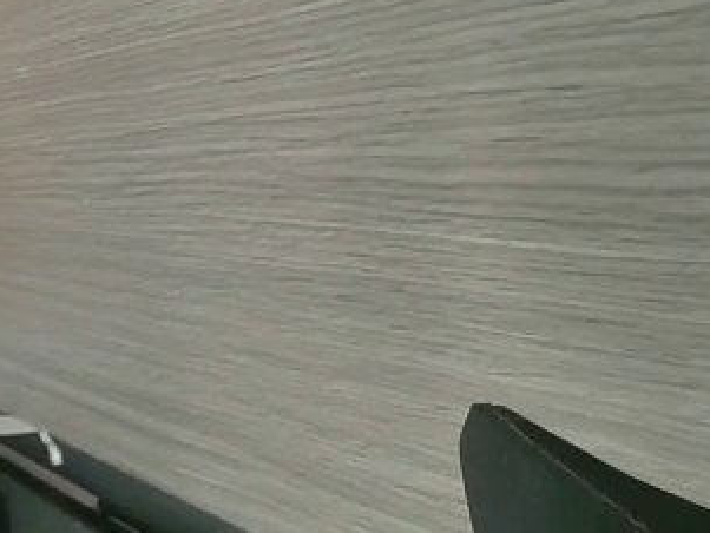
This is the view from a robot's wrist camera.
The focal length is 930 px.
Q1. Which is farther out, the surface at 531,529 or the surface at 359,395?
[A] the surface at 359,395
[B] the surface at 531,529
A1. [A]

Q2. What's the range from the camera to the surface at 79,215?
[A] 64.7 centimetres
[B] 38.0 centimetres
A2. [B]

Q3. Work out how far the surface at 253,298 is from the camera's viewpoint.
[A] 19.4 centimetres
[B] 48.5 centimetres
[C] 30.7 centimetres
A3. [C]

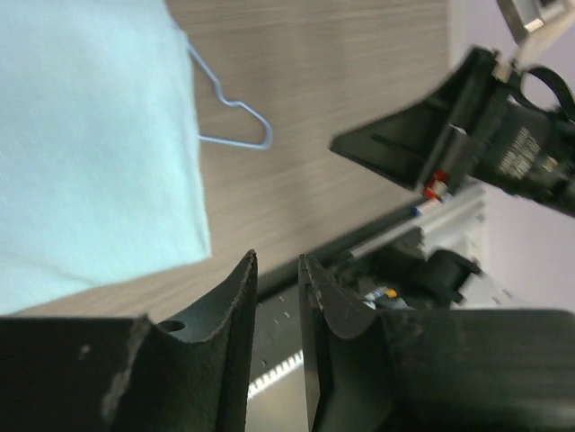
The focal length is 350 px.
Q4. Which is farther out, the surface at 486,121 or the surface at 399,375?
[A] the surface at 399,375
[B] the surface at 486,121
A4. [B]

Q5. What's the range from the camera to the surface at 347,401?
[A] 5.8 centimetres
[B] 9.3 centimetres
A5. [A]

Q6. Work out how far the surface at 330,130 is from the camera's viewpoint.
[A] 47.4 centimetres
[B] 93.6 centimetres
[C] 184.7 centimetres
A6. [A]

